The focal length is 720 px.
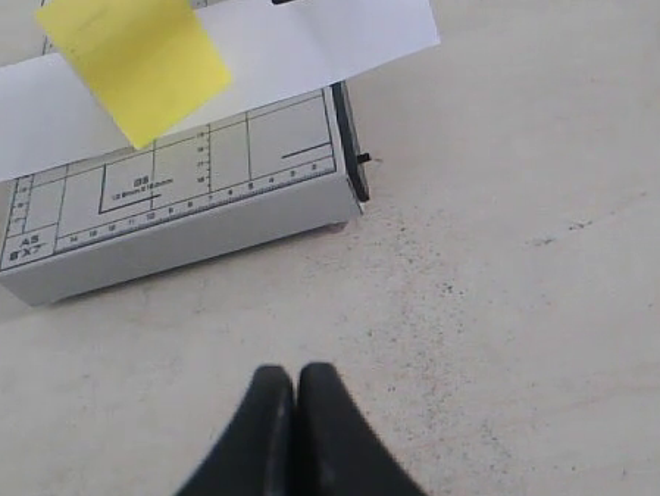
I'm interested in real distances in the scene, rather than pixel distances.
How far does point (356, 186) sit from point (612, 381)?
130 millimetres

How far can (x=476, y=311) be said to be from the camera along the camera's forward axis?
301 millimetres

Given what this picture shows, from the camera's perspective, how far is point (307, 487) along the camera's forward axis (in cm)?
9.3

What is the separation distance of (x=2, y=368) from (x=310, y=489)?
0.32m

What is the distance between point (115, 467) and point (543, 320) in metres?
0.19

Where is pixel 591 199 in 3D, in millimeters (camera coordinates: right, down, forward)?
(111, -21, 314)

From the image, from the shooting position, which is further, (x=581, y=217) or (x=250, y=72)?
(x=250, y=72)

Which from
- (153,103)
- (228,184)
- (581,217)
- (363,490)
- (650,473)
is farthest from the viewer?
(153,103)

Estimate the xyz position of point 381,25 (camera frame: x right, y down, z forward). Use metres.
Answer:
(0.026, -0.111, 0.361)

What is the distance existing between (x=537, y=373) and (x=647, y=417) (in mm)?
39

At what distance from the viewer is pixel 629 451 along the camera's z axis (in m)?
0.26

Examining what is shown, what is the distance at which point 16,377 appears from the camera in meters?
0.35

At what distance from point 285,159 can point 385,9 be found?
10.1cm

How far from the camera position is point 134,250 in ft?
1.11

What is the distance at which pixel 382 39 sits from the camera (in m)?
0.35

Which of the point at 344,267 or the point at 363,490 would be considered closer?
the point at 363,490

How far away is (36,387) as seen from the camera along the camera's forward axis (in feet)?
1.14

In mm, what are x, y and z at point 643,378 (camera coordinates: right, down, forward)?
(112, 47, 268)

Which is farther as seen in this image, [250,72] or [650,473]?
[250,72]

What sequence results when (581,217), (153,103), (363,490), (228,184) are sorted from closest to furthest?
(363,490) < (581,217) < (228,184) < (153,103)

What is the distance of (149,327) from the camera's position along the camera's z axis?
13.66 inches

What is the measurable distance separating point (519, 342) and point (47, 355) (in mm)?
225

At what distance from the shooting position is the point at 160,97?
1.156 feet
